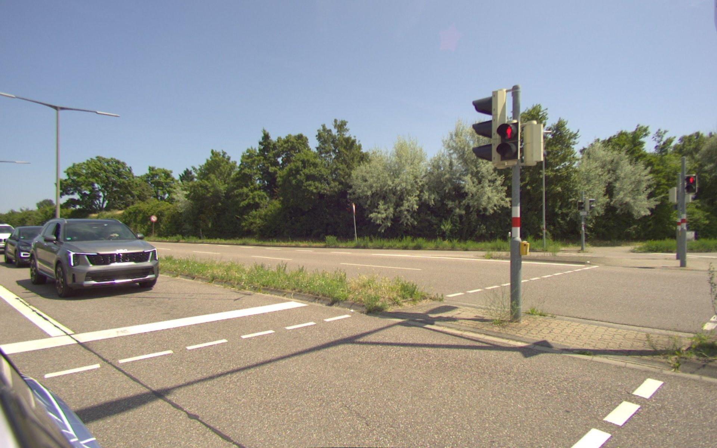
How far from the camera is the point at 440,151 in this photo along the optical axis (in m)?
28.8

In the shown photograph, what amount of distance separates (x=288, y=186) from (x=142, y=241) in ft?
68.4

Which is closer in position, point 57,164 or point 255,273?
point 255,273

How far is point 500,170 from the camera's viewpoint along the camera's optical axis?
27752 millimetres

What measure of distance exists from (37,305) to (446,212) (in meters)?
23.9

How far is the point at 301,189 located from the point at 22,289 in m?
21.5

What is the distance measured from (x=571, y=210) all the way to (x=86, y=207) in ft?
244

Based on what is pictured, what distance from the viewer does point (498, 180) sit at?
82.9 feet

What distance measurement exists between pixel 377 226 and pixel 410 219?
9.72 feet

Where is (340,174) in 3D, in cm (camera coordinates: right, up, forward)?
(-104, 377, 2991)

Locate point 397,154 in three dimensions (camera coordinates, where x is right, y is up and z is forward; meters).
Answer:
(3.32, 5.01, 27.86)

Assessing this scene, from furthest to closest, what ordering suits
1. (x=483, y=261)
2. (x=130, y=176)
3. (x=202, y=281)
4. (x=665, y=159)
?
(x=130, y=176)
(x=665, y=159)
(x=483, y=261)
(x=202, y=281)

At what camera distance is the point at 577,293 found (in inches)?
306

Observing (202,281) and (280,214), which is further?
(280,214)

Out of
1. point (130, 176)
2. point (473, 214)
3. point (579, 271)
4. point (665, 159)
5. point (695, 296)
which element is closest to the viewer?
point (695, 296)

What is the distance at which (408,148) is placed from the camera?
1107 inches

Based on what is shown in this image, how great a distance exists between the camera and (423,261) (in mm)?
15036

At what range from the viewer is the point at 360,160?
31.1 m

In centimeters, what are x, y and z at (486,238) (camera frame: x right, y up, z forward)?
(941, -110, 2623)

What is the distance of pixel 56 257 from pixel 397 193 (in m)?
22.1

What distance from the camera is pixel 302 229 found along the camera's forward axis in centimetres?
3136

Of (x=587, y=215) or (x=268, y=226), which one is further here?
(x=268, y=226)

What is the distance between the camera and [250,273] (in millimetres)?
9982
